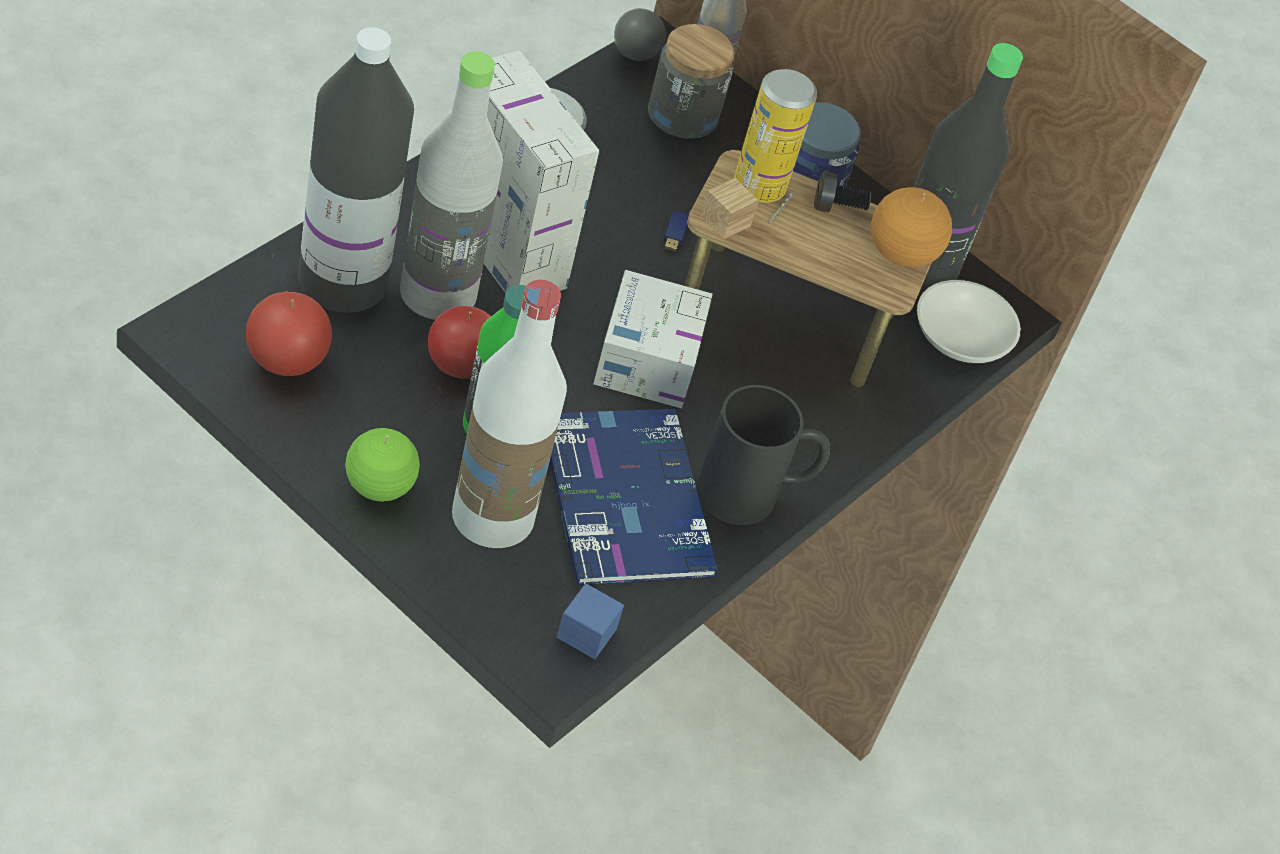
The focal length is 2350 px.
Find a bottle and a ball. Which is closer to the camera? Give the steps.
Bottle: at (969, 160), depth ~ 227.7 cm
Ball: at (639, 34), depth ~ 252.9 cm
Compare the depths: 227.7 < 252.9
Answer: bottle
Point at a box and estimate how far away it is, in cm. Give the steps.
Position in the image: (535, 178)
Edge pixels: (501, 171), (593, 173)
Size in pixels = sqrt((593 - 501)**2 + (173 - 171)**2) = 92 px
Physical size ~ 9.0 cm
Depth = focal length * physical size / size in pixels = 2350 * 9.0 / 92 = 229.9 cm
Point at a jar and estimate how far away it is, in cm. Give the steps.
Position in the image: (691, 81)
Edge pixels: (678, 136), (705, 26)
Size in pixels = sqrt((705 - 678)**2 + (136 - 26)**2) = 113 px
Physical size ~ 11.8 cm
Depth = focal length * physical size / size in pixels = 2350 * 11.8 / 113 = 245.4 cm
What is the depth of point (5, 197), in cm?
344.6
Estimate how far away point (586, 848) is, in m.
2.935
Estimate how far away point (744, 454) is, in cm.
211.0
